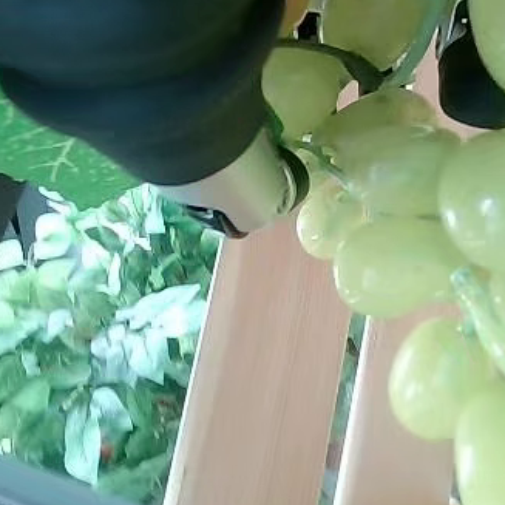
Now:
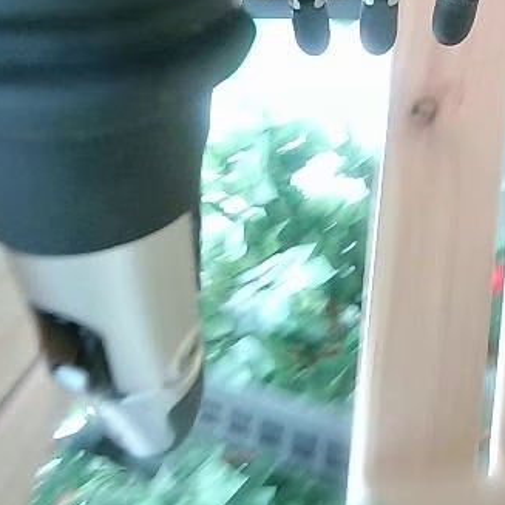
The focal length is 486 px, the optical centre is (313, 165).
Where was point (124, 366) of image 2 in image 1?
moved
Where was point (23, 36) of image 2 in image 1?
on the gripper
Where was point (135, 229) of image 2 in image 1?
on the gripper
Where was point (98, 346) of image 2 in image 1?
on the gripper
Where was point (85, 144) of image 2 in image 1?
on the gripper
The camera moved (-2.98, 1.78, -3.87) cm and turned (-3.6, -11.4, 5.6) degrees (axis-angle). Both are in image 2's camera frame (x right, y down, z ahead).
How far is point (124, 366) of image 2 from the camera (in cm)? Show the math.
Same point in image 1: it moved, so can't triangulate
Depth by eye: about 7.5 cm
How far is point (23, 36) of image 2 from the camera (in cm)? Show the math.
Same point in image 1: it moves with the camera, so can't triangulate
Depth by eye: about 4.8 cm
